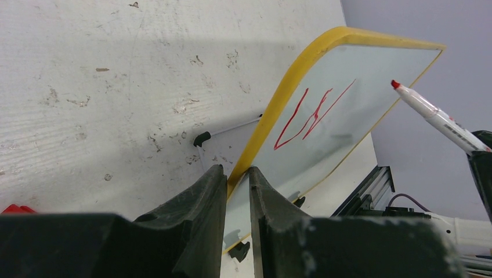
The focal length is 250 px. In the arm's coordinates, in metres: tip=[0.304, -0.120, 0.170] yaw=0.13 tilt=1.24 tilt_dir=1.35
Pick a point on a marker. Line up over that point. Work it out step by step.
Marker: pixel (440, 120)
Where the gripper would land: (236, 170)
Offset right in the image ~ 0.090 m
Offset up in the image ~ 0.033 m
Image right, in the arm's axes = (cos(yaw), sin(yaw)) = (cos(0.13), sin(0.13)) = (0.992, 0.130)
Image up, in the arm's axes = (-sin(yaw), cos(yaw)) = (-0.130, 0.992)
Move = offset right * image right + offset up * image up = 0.090 * (0.992, 0.130) + 0.033 * (-0.130, 0.992) = (0.085, 0.044) m
Target = tip + move = (0.304, -0.120) + (0.085, 0.044) = (0.389, -0.076) m
Length of the move = sqrt(0.085**2 + 0.044**2) = 0.096 m
Already lined up (within 0.02 m)? 0.096 >= 0.02, so no
